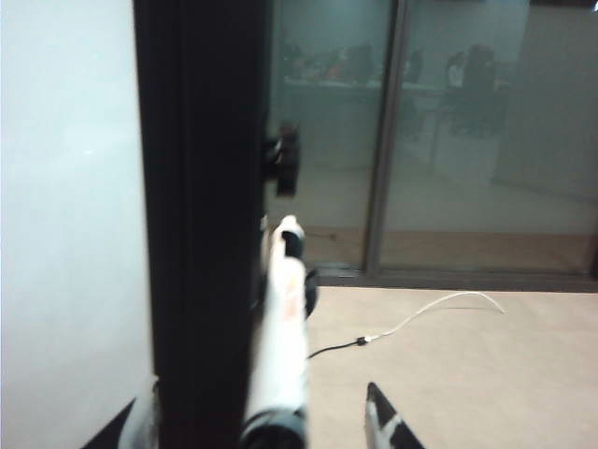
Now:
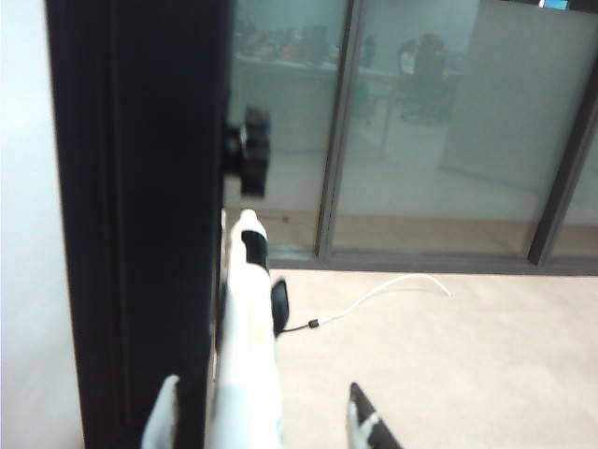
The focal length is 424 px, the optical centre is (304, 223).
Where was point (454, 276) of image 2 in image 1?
[510, 294]
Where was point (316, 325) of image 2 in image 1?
[364, 342]
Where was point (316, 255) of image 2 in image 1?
[364, 272]
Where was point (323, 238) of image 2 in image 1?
[371, 254]
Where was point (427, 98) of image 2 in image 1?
[476, 111]
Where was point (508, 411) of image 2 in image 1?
[570, 436]
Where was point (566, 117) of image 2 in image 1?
out of view
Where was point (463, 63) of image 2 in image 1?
[514, 74]
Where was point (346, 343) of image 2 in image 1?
[395, 361]
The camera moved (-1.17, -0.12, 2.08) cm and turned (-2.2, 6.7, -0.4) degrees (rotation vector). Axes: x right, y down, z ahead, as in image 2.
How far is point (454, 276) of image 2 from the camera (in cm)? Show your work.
In image 1: (510, 294)
Lens distortion: small
With the camera's turn undone = (510, 294) rotated by (2.2, -6.7, 0.4) degrees = (450, 276)
Disparity in x = 450 − 454 = -4 px, too small to triangulate
Estimated depth ≈ 200.6 cm
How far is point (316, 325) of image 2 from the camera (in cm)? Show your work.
In image 1: (364, 342)
Lens distortion: small
With the camera's turn undone = (364, 342) rotated by (2.2, -6.7, 0.4) degrees = (313, 324)
Disparity in x = 313 − 316 = -3 px, too small to triangulate
Estimated depth ≈ 153.9 cm
